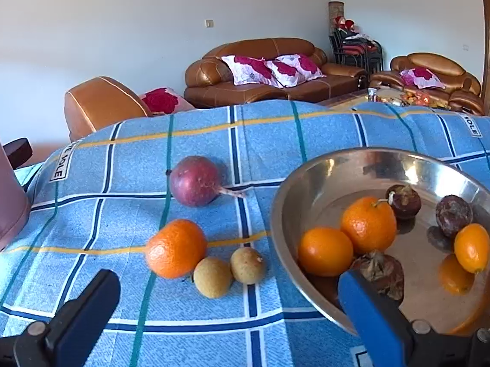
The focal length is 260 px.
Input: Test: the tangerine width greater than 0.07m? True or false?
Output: false
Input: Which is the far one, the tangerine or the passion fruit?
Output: the passion fruit
